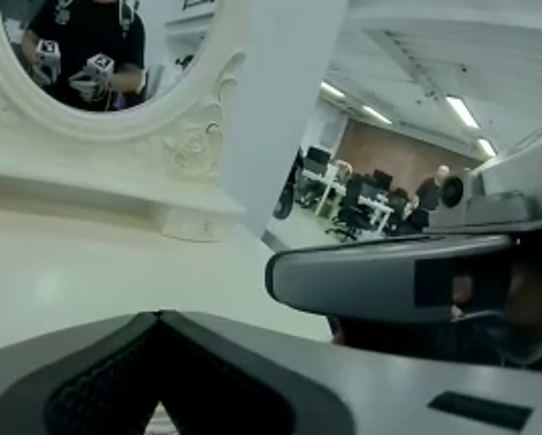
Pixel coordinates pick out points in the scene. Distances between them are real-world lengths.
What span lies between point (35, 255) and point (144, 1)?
53.0 centimetres

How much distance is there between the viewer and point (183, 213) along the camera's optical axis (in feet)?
1.955

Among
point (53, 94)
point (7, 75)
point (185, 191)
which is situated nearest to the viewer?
point (7, 75)

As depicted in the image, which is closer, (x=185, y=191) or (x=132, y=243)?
(x=132, y=243)

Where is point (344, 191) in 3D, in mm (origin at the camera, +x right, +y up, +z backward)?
(1411, 480, -6146)

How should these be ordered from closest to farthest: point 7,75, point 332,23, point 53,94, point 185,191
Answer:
point 7,75 → point 53,94 → point 185,191 → point 332,23

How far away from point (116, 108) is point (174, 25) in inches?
8.76

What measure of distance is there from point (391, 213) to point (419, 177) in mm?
866

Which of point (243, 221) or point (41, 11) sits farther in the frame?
point (243, 221)

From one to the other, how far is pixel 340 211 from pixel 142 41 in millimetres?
5887

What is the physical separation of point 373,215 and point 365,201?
32.9 cm

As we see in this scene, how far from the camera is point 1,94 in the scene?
354 mm

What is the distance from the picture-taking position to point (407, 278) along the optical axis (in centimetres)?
13.0

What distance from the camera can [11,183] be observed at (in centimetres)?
41.5

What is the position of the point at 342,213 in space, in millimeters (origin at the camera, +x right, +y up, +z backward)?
(1373, 66, -6207)

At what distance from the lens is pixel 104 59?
0.477 metres

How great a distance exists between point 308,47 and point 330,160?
17.362ft

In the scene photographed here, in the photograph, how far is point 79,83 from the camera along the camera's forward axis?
46.4 cm

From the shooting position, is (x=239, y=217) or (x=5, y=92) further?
(x=239, y=217)

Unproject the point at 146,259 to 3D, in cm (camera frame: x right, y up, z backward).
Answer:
(-20.7, -7.9, -49.8)

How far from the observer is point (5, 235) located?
13.28 inches

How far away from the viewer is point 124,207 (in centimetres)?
59.0

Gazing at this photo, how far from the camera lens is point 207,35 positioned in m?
0.591
